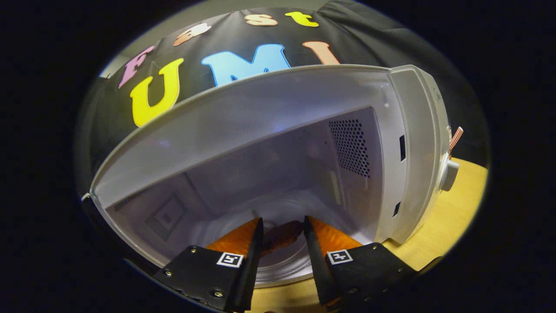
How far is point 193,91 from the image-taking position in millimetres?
372

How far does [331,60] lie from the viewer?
0.461 meters

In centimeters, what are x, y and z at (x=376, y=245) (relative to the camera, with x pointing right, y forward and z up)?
(5.9, 5.9, -6.0)

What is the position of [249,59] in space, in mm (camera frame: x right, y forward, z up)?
(-125, 395, 453)

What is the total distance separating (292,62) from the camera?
433 millimetres

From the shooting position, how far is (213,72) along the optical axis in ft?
1.227

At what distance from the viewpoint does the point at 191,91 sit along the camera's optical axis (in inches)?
14.59

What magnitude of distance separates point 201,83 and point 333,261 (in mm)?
593

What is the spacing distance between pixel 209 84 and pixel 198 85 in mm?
45

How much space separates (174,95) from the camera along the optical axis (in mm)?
353

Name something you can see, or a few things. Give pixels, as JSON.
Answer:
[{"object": "light wooden table", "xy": [451, 221]}, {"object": "round glass turntable", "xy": [286, 265]}, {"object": "white microwave", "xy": [408, 143]}, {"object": "round knob", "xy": [449, 174]}, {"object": "perforated vent", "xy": [352, 148]}]

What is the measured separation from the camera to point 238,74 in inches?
15.76

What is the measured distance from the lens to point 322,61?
45.6 cm
